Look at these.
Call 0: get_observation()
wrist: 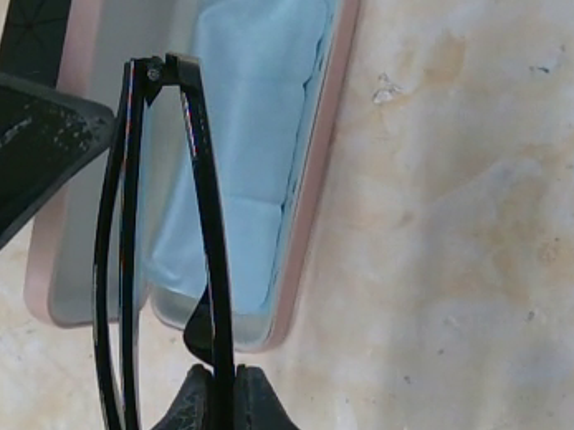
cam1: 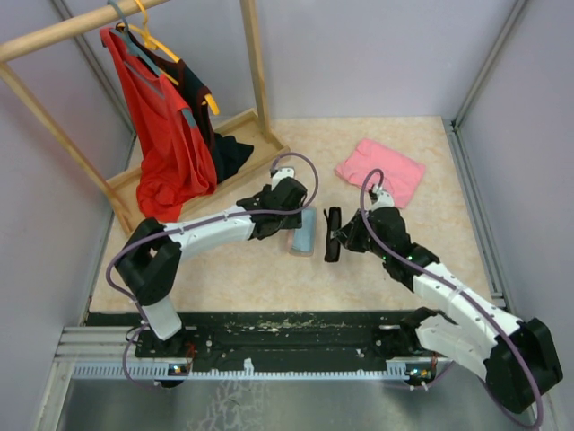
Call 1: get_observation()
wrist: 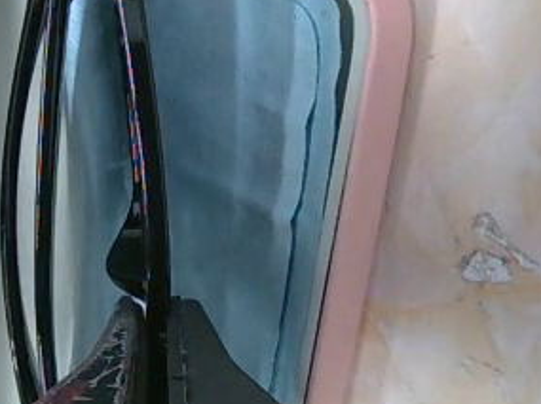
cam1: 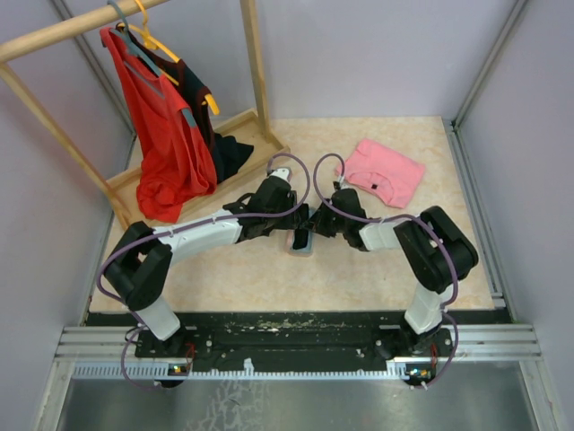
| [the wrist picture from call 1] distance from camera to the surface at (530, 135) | 4.6 in. |
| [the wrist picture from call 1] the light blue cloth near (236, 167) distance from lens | 5.7 in. |
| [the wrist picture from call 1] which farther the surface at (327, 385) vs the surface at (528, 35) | The surface at (327, 385). |
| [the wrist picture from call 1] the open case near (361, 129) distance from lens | 4.8 in. |
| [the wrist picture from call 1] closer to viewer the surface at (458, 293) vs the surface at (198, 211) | The surface at (458, 293). |
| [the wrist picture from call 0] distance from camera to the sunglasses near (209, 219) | 4.6 in. |
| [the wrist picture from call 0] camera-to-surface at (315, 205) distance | 10.8 in. |
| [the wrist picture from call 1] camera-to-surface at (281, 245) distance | 5.6 in. |
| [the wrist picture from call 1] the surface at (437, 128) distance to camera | 4.9 in. |
